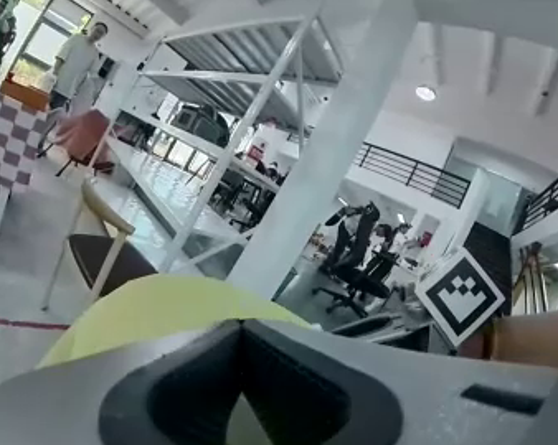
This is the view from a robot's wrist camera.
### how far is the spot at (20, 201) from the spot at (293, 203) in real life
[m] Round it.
Just about 2.02 m.

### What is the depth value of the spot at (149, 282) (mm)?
Maybe 387 mm.

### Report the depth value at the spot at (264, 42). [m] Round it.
The depth is 1.50 m.

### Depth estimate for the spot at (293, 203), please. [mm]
Somewhere near 1428 mm.

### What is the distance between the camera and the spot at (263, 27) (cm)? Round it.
Approximately 132 cm.

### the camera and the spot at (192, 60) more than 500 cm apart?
No.

